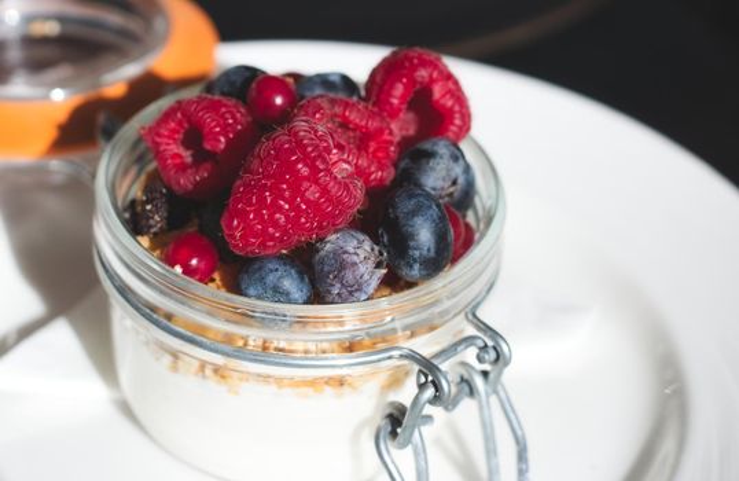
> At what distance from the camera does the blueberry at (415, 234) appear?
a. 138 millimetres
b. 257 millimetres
b
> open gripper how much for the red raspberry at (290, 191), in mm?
18 millimetres
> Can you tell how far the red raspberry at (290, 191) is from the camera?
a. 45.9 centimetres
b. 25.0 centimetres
b
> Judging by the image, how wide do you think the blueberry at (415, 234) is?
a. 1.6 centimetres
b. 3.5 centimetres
a
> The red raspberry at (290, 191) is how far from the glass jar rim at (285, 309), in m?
0.019 metres
